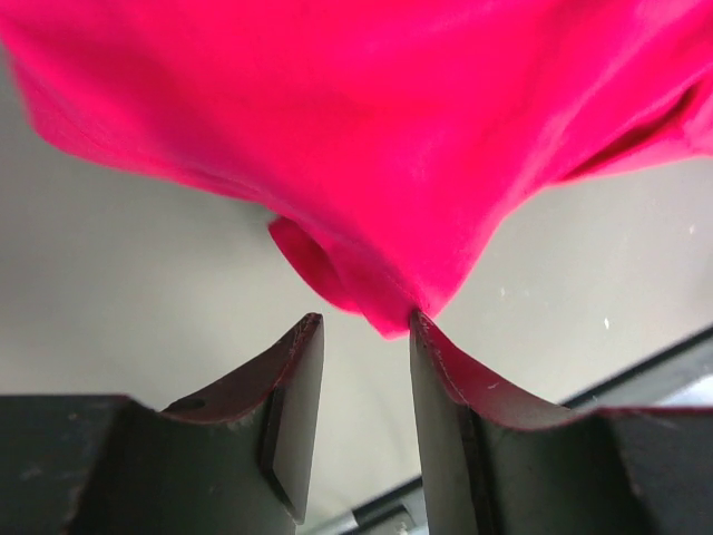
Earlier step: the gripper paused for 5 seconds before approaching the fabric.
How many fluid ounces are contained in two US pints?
Two US pints contain 32 US fluid ounces.

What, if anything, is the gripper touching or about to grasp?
The corner of a fabric item

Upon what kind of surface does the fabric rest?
A plain, greyish surface

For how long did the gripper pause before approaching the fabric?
The gripper paused for 5 seconds.

From where this photo was taken, how far away is the spot seen at <369, 156>?
Close to 0.139 metres.

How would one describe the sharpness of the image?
The image is somewhat soft and blurry.

